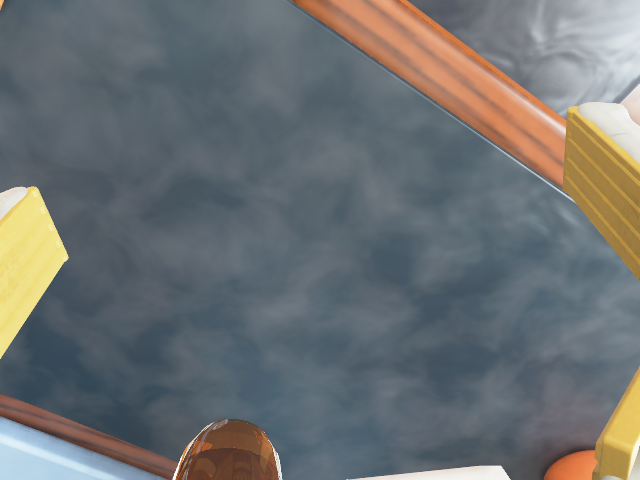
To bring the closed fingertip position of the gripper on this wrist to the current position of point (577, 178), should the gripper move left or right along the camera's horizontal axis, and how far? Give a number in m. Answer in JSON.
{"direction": "right", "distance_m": 0.072}

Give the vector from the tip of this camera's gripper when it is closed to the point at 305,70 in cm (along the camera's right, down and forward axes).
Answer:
(-0.2, -7.2, 14.2)

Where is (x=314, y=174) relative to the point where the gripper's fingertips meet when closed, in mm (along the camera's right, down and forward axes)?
(2, -22, 174)

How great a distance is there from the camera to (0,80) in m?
0.31

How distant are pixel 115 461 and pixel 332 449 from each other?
0.559 ft

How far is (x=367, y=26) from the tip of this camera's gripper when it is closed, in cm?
16.7

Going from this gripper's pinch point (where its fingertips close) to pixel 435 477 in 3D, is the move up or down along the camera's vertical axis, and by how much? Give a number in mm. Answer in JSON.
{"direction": "down", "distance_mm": 39}

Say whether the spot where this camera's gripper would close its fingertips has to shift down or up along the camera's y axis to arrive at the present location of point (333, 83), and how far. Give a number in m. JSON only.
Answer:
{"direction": "up", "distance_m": 0.066}

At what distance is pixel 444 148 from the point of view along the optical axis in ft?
1.11

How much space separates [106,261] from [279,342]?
12.4 cm

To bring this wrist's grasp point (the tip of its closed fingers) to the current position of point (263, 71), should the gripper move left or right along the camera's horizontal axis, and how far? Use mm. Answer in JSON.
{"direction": "left", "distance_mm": 24}

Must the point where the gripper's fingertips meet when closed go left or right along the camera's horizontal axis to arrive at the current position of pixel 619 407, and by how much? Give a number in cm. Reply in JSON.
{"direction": "right", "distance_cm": 4.4}

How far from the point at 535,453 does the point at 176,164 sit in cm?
35.5

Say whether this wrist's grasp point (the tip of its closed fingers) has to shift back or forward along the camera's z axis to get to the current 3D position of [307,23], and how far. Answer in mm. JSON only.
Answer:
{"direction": "forward", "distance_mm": 129}

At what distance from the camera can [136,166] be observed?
0.34 meters

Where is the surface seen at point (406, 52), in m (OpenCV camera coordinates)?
(0.045, -0.097, 0.315)

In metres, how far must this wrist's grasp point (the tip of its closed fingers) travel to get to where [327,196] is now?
0.18

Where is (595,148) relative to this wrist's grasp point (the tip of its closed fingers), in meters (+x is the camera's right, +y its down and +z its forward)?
(0.070, -0.006, -0.028)

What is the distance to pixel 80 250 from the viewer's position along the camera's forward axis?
1.217 feet

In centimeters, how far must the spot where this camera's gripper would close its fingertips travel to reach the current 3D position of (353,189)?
18.2
